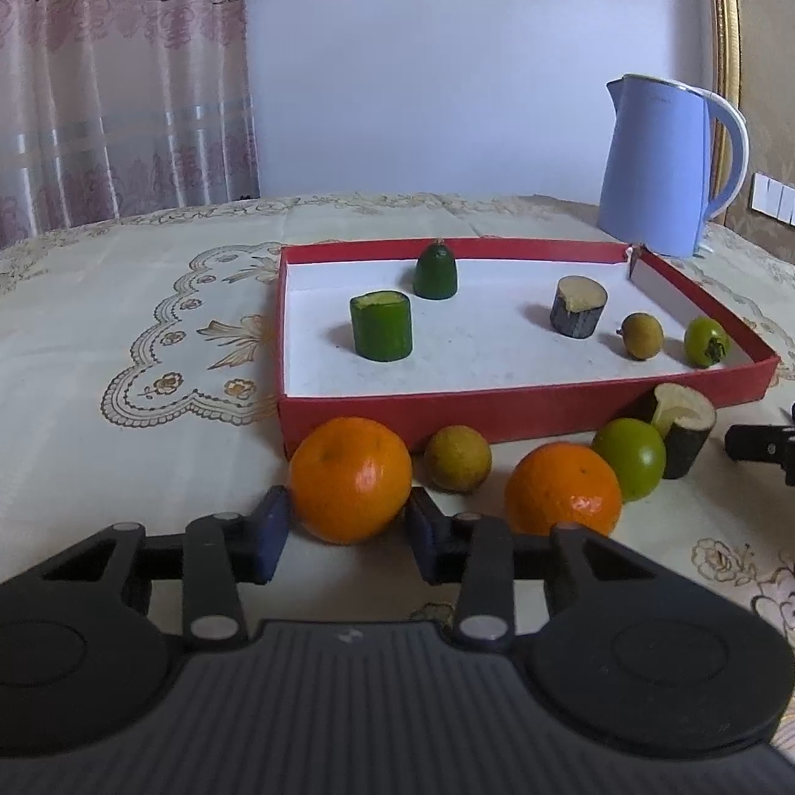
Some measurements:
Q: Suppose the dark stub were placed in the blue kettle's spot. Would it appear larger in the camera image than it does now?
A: No.
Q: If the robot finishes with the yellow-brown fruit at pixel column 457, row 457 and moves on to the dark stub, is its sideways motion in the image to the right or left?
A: Right.
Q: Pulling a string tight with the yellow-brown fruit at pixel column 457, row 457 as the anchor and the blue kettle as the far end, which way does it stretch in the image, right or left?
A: Right.
